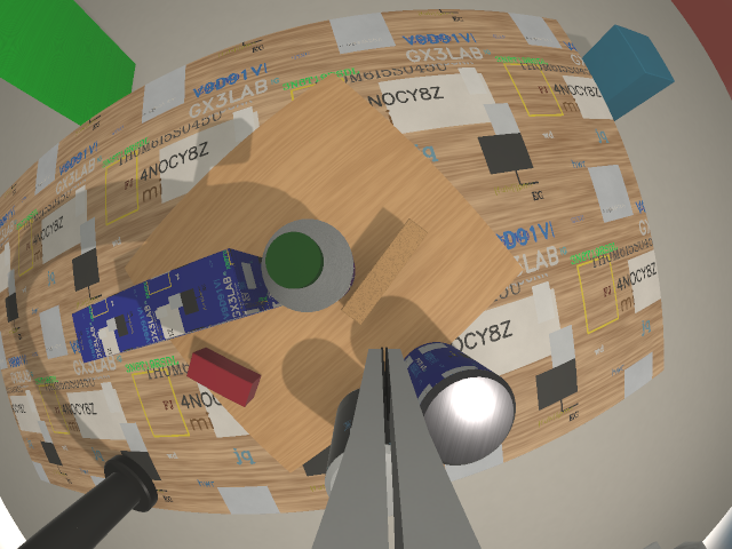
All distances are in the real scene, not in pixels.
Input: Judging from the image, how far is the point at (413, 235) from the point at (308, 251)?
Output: 4.5 inches.
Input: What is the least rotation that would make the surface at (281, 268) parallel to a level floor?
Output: 0°.
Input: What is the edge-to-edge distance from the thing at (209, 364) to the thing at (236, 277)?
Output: 0.7 inches.
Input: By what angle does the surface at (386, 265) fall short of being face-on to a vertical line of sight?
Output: 0°.
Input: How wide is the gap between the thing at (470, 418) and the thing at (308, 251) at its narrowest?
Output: 3.2 inches.
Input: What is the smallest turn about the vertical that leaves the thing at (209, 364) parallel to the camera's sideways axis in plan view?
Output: 22°.
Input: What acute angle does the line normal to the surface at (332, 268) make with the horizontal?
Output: 34°.
